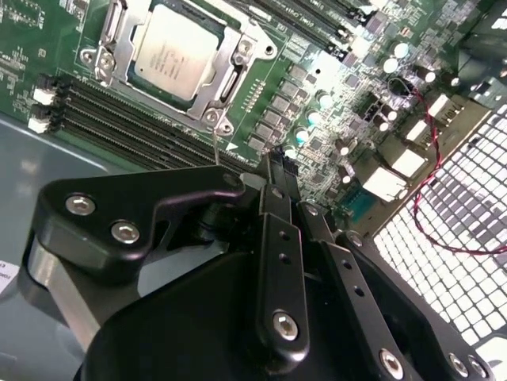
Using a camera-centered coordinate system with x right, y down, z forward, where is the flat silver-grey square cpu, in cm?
(-4.2, -8.0, 17.9)

